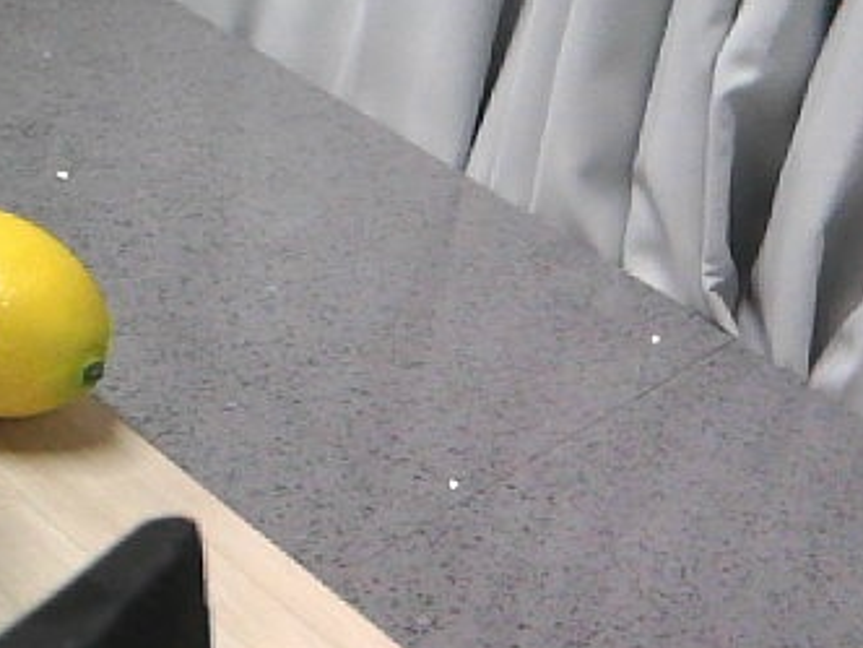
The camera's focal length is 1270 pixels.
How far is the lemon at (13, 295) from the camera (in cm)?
41.9
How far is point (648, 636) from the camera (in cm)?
46.7
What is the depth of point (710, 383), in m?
0.644
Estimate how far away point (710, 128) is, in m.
0.646
